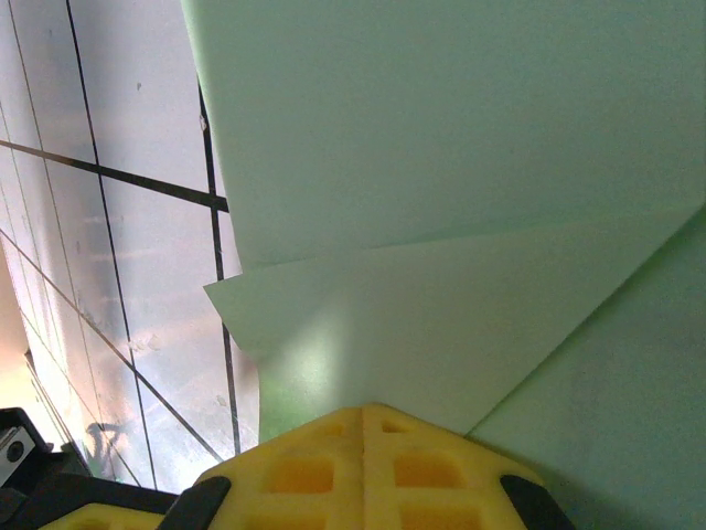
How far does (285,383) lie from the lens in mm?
114

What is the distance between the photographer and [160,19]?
11.8 centimetres

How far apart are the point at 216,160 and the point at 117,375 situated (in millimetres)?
191

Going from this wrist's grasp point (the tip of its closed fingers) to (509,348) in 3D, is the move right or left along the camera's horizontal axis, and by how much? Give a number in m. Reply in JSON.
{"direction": "right", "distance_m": 0.022}

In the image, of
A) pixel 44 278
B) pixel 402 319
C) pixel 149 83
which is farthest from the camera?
pixel 44 278

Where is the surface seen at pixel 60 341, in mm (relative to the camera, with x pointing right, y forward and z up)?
(-248, 366, -61)

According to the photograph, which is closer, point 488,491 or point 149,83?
point 488,491

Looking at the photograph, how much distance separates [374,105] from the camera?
0.241ft

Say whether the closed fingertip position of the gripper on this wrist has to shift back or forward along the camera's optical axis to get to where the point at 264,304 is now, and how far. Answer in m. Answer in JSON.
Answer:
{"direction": "forward", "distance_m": 0.017}

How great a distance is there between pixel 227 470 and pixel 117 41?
0.142 m

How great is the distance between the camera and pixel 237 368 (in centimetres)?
13.5

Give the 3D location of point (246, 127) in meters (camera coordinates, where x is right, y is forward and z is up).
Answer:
(-0.025, 0.101, 0.033)

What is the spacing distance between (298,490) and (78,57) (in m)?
0.187

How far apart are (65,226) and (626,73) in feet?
0.945

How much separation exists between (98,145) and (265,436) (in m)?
0.138

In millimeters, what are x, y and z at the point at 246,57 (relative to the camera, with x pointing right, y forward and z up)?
(-23, 95, 46)

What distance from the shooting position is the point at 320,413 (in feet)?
0.350

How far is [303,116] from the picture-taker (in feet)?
0.284

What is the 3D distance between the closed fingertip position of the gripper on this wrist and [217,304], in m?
0.057

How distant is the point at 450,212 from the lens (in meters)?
0.068

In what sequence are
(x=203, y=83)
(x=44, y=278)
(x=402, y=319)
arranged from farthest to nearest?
(x=44, y=278) > (x=203, y=83) > (x=402, y=319)

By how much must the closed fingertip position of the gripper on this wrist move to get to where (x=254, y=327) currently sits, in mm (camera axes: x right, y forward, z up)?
(-28, 23, 19)

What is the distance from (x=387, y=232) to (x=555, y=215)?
29 millimetres

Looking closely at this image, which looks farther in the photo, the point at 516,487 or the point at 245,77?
the point at 245,77

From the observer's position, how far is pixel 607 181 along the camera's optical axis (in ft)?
0.169

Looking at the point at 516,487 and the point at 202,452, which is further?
the point at 202,452

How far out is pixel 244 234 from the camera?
113 mm
